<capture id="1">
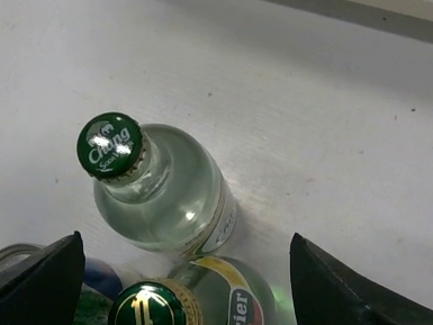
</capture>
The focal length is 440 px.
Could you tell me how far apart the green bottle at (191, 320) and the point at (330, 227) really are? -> around 19.7 cm
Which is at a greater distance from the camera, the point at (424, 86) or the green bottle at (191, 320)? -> the point at (424, 86)
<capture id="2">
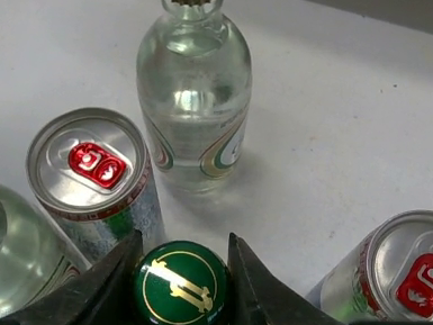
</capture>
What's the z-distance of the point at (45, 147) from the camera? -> around 18.9 cm
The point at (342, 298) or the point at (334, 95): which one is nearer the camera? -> the point at (342, 298)
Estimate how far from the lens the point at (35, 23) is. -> around 39.8 cm
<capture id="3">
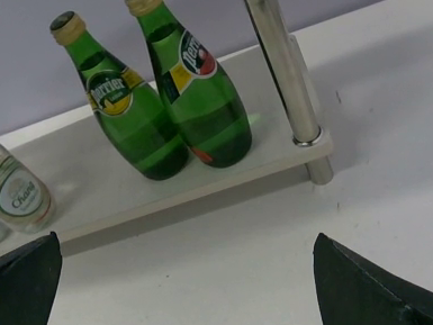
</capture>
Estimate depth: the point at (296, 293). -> around 40.6 cm
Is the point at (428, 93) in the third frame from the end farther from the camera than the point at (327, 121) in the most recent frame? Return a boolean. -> false
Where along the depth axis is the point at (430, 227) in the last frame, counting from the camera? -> around 39.8 cm
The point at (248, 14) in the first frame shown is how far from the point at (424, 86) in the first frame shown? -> around 14.8 cm
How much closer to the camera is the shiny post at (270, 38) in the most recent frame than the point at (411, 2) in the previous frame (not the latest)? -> 7.2 cm
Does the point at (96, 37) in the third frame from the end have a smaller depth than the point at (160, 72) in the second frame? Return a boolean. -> false
